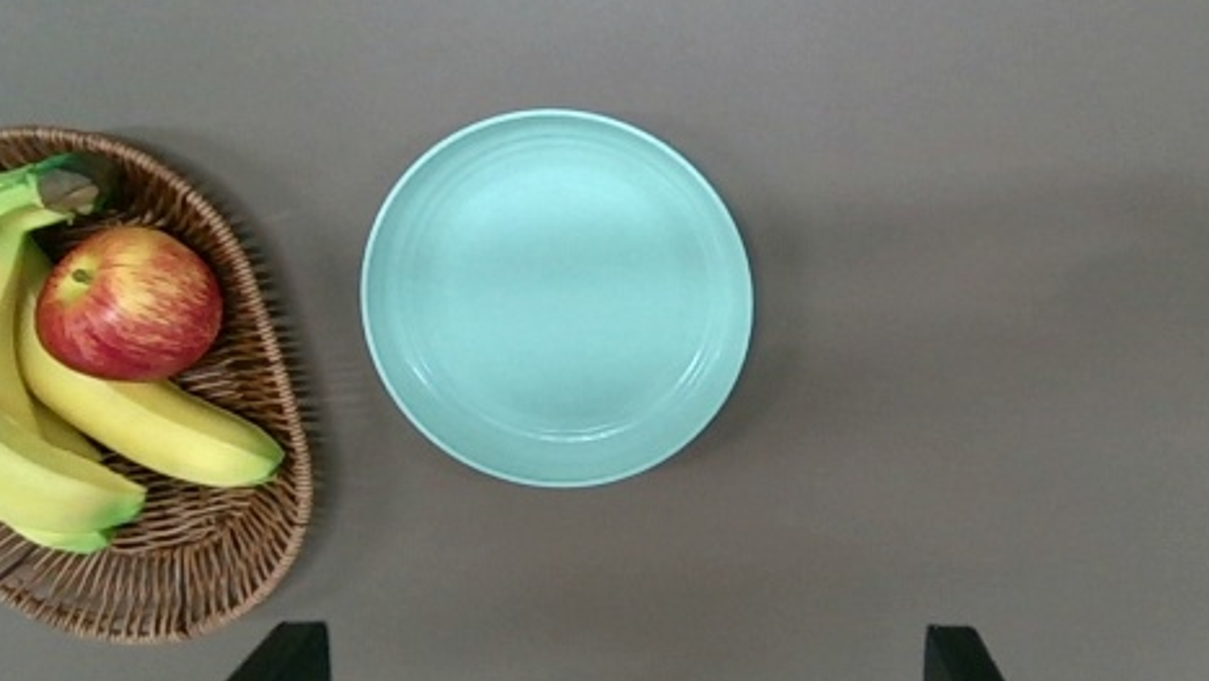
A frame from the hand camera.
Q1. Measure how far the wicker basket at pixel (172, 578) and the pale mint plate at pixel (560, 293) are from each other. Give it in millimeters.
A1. approx. 273 millimetres

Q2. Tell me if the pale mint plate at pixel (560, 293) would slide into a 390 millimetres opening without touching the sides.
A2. yes

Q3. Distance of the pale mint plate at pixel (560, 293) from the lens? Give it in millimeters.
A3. approx. 526 millimetres

